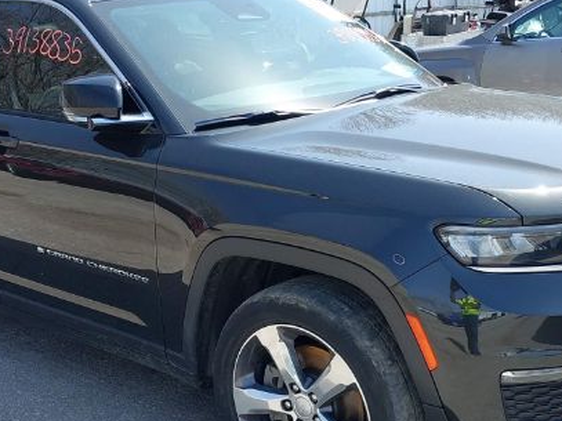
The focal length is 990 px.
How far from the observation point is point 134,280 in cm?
381

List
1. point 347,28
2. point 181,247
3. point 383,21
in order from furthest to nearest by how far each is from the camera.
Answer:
point 383,21 > point 347,28 > point 181,247

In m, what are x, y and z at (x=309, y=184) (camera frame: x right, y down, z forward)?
(0.09, -0.08, 3.21)

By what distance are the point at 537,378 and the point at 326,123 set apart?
1.32 meters

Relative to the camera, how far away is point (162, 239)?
365cm

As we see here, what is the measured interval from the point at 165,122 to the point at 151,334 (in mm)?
828

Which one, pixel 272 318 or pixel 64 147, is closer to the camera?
pixel 272 318

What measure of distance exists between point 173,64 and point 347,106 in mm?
720

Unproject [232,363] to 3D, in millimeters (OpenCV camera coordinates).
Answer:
(-171, 541, 3463)

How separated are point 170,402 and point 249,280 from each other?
101cm

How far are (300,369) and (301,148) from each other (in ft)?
2.48

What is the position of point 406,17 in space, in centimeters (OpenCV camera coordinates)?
(210, -323, 1677)

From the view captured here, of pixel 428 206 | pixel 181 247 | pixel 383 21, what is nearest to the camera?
pixel 428 206

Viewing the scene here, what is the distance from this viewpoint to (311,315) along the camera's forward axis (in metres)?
3.17

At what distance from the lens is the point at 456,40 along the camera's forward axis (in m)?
10.5

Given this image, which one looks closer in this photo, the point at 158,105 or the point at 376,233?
the point at 376,233

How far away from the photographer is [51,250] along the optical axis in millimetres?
4150

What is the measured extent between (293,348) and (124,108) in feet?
3.86

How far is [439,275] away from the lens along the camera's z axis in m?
2.89

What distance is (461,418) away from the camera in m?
2.94

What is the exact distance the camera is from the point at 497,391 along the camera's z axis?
9.51ft

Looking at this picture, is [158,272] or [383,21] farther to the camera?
[383,21]

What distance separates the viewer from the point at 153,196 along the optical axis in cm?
366
